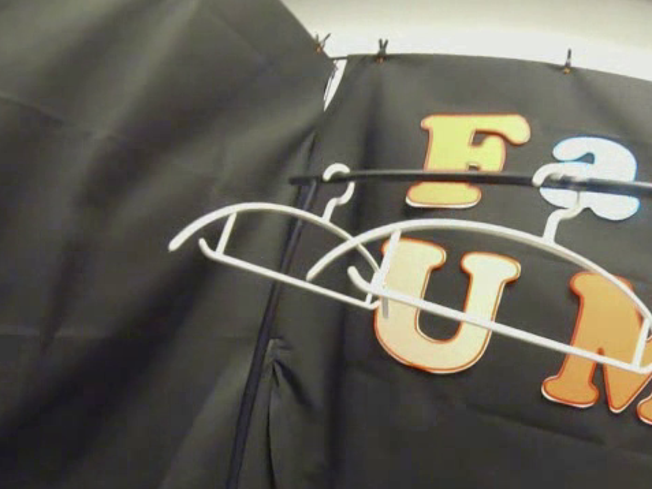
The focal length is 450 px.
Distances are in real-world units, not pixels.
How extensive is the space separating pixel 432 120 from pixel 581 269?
543 mm

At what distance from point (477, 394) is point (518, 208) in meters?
0.459

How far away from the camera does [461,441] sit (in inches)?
30.98

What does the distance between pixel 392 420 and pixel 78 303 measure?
27.61 inches

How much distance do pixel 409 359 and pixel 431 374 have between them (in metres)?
0.066

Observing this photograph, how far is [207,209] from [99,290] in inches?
12.05

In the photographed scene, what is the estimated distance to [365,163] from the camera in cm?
110.4

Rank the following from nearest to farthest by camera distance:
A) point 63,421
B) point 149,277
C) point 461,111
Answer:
1. point 63,421
2. point 149,277
3. point 461,111

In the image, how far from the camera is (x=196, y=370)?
2.902 feet

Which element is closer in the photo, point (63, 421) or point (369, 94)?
point (63, 421)

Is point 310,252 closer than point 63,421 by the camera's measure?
No

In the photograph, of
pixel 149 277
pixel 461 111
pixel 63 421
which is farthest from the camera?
pixel 461 111

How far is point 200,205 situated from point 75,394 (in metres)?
0.475

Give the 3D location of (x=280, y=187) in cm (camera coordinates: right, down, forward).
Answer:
(-11.9, -16.7, 111.7)

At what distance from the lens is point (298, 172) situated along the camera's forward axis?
1.178 meters

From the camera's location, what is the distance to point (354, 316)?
1025 millimetres

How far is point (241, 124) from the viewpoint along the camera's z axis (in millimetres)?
977

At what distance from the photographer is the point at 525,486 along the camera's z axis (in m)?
0.684

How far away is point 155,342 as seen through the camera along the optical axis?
2.616 ft

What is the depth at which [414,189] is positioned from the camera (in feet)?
3.256

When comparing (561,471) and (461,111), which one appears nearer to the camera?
(561,471)

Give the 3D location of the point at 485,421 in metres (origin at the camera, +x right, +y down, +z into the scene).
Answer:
(0.319, 0.407, 0.776)

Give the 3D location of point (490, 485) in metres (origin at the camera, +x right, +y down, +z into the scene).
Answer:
(0.322, 0.560, 0.721)
